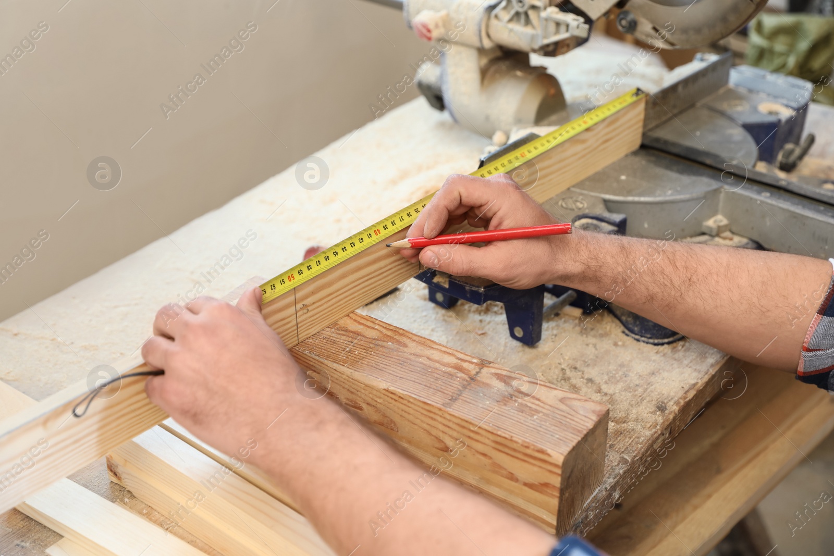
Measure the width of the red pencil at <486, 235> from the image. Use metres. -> 0.008
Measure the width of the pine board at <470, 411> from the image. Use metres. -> 0.087
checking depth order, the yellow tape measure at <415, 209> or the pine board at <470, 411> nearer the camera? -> pine board
